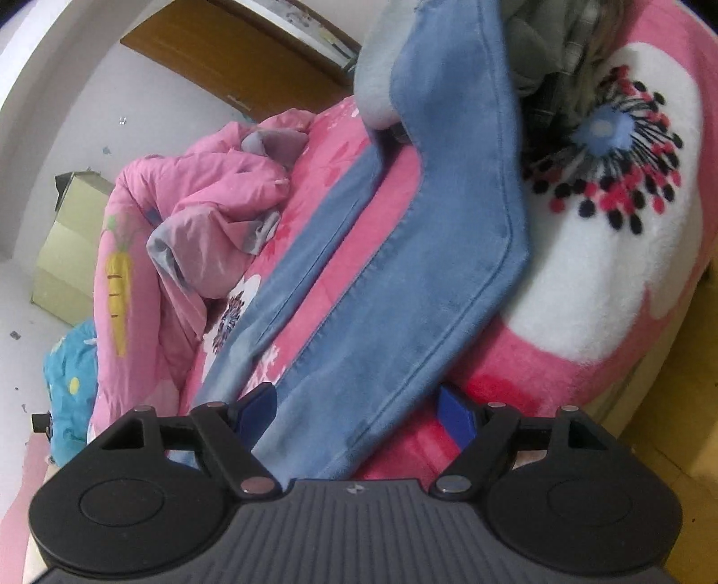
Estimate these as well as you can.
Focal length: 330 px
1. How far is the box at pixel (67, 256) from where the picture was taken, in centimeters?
~166.3 centimeters.
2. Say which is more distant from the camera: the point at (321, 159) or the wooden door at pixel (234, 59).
The wooden door at pixel (234, 59).
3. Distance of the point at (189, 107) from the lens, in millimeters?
~1924 millimeters.
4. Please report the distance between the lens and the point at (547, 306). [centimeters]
~13.7 centimeters.
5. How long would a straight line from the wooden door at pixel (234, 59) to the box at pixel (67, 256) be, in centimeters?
~176.1 centimeters.
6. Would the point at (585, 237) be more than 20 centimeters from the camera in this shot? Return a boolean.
False
